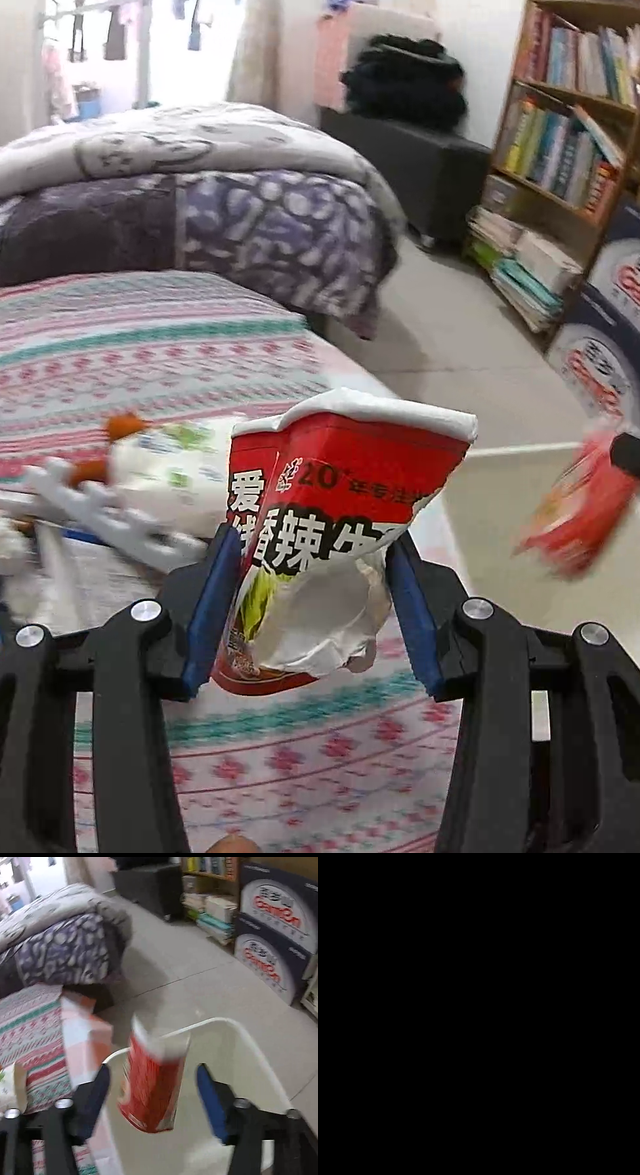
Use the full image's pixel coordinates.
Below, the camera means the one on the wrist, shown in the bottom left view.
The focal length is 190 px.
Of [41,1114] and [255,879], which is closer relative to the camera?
[41,1114]

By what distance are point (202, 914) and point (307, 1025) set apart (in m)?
0.722

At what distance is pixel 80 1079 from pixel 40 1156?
138 mm

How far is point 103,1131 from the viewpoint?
0.186 m

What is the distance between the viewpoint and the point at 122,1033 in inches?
24.15

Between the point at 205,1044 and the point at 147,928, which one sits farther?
the point at 147,928

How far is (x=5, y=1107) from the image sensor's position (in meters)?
0.174

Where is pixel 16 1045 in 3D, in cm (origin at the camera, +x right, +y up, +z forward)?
(-28.0, -5.6, 28.2)

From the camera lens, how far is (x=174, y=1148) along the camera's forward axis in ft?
1.092

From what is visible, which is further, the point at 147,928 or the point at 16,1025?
the point at 147,928

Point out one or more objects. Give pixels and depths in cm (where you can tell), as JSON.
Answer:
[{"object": "white bin", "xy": [245, 1042], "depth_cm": 25.0}, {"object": "red snack packet", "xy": [151, 1081]}]

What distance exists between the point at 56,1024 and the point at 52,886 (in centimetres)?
249.7

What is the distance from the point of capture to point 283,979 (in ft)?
1.910

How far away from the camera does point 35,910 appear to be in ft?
1.654

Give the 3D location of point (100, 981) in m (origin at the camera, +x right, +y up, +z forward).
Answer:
(-0.163, 0.096, 0.493)

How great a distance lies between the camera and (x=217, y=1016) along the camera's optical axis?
0.613 meters

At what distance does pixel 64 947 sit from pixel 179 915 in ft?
3.061

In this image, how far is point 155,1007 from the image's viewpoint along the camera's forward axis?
0.671 metres
